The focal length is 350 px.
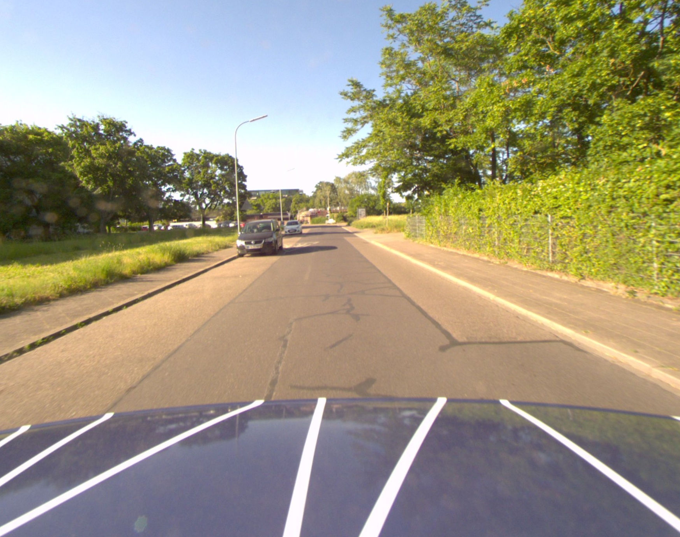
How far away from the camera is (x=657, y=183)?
220 inches

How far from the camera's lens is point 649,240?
18.8ft

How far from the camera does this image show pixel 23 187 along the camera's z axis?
34412 millimetres

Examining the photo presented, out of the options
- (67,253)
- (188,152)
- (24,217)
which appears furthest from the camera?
(188,152)

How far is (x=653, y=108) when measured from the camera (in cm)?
800

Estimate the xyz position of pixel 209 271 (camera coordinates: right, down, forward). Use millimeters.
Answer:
(-4525, 81, 12156)

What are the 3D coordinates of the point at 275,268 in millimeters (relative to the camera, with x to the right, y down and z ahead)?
(-2235, -21, 12101)

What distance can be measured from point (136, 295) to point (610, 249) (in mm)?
9875

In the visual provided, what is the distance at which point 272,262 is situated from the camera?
1384 centimetres

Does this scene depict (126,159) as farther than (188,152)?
No

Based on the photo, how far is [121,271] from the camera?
395 inches

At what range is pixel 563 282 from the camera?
7826 millimetres

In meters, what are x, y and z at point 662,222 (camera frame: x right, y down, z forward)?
(4.79, -0.72, 5.51)

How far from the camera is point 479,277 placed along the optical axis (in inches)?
363

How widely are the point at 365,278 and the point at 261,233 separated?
10009mm

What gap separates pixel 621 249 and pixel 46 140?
48.3m

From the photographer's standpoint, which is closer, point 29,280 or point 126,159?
point 29,280

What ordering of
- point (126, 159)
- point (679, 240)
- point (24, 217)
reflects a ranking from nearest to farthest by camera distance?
point (679, 240) → point (126, 159) → point (24, 217)

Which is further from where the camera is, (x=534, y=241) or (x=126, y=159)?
(x=126, y=159)

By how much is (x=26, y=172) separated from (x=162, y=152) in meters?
26.7

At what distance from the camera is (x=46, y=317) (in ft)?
21.5

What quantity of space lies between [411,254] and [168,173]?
182 ft

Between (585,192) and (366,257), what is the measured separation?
8.55 metres
